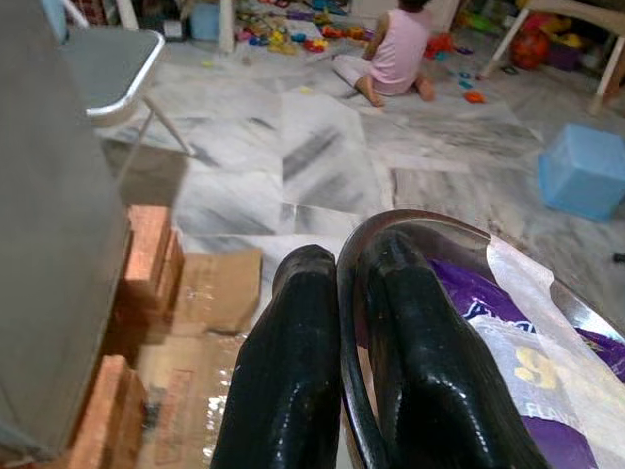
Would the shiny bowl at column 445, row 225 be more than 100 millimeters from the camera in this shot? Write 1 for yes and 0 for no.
1
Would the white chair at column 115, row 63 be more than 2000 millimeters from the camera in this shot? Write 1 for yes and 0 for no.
0
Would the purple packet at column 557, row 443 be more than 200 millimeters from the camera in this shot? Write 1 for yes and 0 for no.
0
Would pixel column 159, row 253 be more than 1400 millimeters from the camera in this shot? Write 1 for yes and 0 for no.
0
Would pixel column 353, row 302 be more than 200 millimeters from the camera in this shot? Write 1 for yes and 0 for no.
0
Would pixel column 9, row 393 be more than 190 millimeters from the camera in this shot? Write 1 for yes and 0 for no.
1
